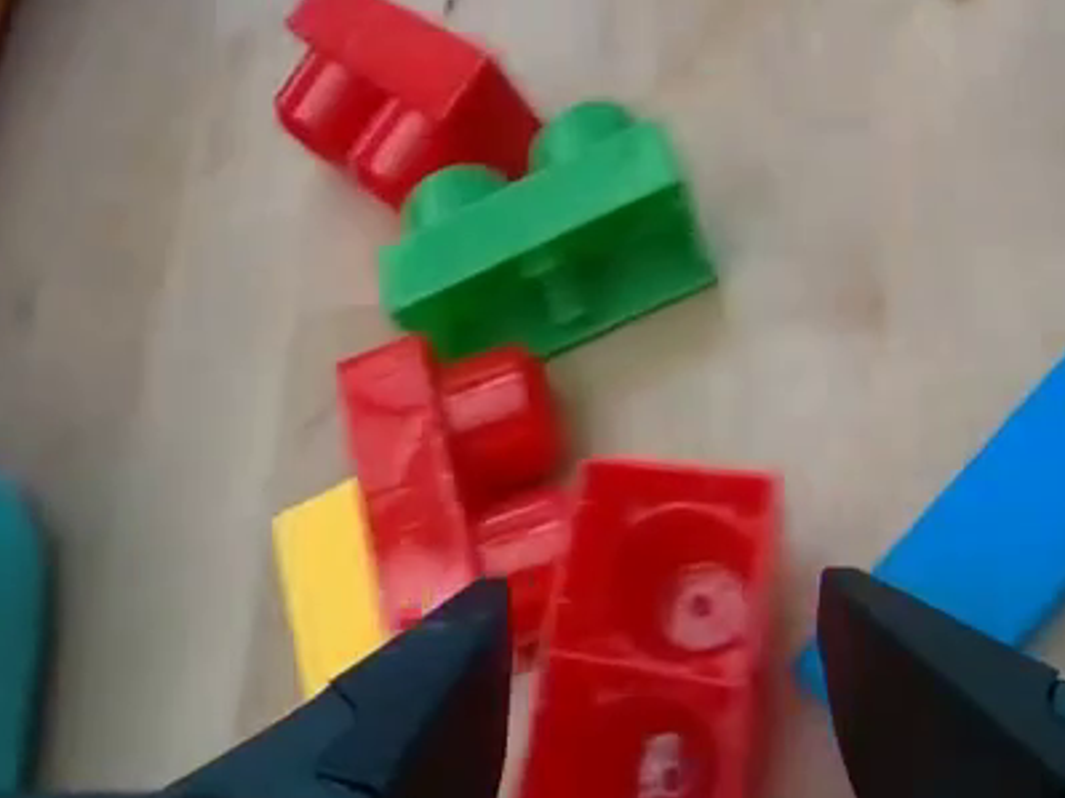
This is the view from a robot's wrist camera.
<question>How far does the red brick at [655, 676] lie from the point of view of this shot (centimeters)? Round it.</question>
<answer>12</answer>
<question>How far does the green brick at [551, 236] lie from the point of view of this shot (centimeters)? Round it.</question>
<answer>16</answer>
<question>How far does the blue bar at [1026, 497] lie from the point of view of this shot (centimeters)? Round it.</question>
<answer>14</answer>
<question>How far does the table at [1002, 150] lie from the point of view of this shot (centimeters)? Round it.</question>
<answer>17</answer>
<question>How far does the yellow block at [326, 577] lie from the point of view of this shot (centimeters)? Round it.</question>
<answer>17</answer>
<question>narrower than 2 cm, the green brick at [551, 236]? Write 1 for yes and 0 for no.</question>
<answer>0</answer>
